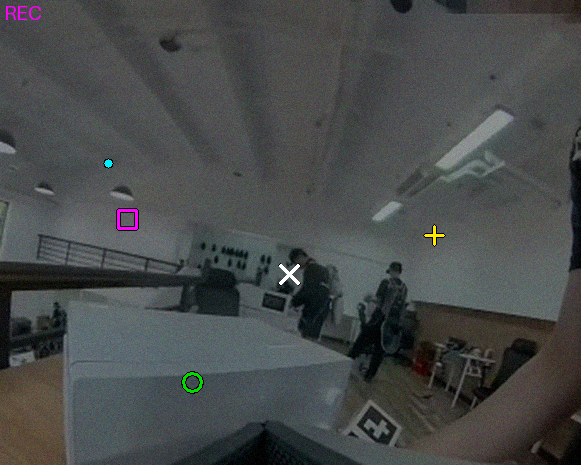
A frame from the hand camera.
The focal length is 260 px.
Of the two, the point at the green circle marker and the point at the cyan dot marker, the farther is the point at the cyan dot marker.
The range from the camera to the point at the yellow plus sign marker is 17.4ft.
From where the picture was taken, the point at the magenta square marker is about 18.6ft away.
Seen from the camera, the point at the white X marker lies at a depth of 18.3ft.
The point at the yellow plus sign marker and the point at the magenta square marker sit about 23.0ft from each other.
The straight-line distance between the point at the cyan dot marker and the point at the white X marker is 17.9ft.
